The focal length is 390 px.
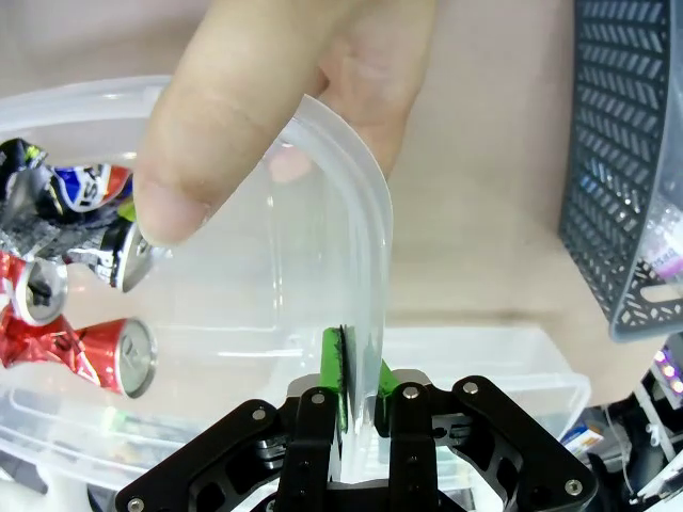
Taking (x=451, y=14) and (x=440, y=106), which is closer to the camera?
(x=451, y=14)

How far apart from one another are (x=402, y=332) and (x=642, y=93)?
1.017 ft

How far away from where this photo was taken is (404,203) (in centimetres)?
31.3

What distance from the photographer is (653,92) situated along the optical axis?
0.15 m

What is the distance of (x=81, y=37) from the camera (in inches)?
8.93

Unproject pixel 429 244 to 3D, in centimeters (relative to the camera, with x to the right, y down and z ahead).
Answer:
(7.7, -1.7, 33.5)

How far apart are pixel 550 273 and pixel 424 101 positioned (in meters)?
0.21

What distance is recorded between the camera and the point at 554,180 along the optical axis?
296mm

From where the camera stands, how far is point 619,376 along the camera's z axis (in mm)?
451

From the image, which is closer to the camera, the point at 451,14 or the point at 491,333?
the point at 451,14

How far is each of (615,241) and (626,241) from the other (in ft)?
0.06

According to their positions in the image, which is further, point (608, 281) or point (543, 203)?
point (543, 203)

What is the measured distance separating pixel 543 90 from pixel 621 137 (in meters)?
0.08

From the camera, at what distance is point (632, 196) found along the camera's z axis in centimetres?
19.5

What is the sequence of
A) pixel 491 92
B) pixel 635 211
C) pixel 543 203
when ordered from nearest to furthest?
pixel 635 211
pixel 491 92
pixel 543 203

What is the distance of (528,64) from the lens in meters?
0.24

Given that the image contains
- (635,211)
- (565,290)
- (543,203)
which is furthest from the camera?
(565,290)

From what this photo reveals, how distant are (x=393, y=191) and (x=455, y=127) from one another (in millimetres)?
72

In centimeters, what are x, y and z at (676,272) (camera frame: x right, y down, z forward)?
(28.5, 0.8, 24.2)

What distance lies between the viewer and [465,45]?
0.24m

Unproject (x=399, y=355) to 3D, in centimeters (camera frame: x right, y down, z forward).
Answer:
(6.2, 9.9, 40.6)

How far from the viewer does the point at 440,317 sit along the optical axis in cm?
38.2

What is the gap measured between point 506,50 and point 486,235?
0.16 m
